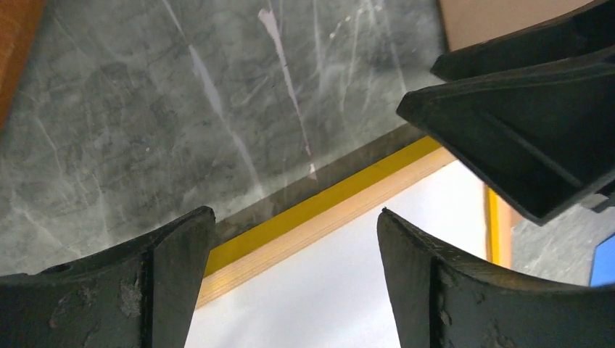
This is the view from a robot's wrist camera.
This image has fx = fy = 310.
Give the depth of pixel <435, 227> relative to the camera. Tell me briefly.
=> Close to 23.5 centimeters.
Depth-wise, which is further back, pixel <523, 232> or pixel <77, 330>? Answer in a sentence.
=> It's pixel <523, 232>.
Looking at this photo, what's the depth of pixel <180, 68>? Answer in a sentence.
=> The depth is 13.9 centimeters.
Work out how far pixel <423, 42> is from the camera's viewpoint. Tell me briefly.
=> About 19.4 centimeters.
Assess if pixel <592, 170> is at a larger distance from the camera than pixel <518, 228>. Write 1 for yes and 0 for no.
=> 0
